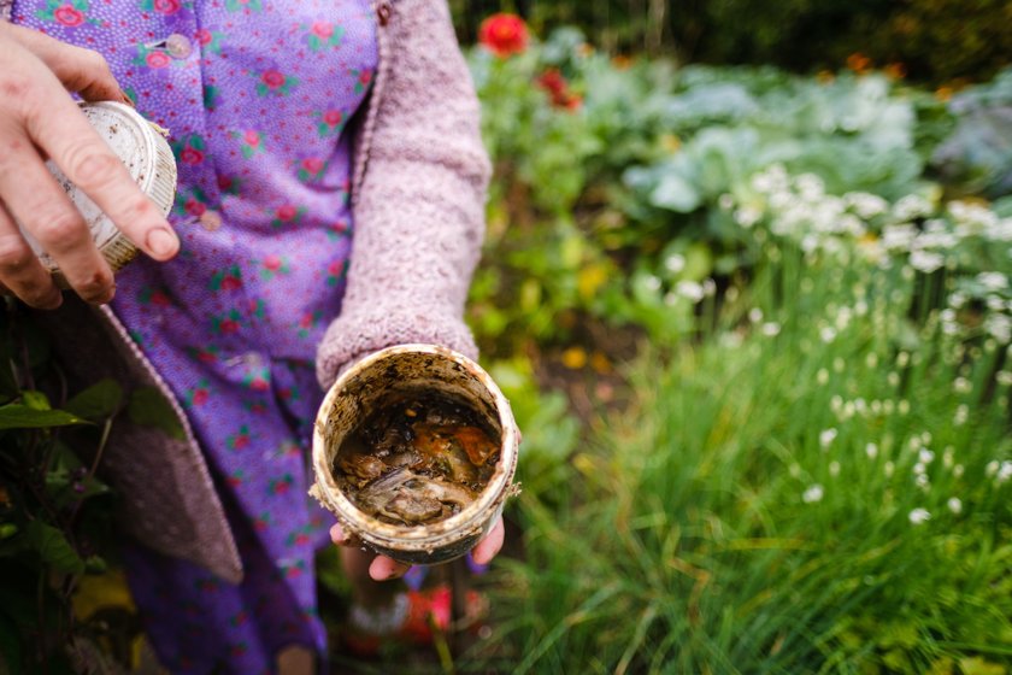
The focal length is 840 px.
Operator: What's the distance from my viewpoint to pixel 858,522?
(A) 12.7 inches
(B) 21.8 inches
Robot: (B)
Operator: Depth of the can rim @ 440,527 from the viewer?
(A) 39.8 inches
(B) 12.6 inches
(C) 22.4 inches
Robot: (B)
Operator: How far back from the lens is the knitted cuff @ 386,334?
(A) 25.1 inches
(B) 9.1 inches
(C) 15.1 inches
(D) 5.5 inches
Robot: (C)
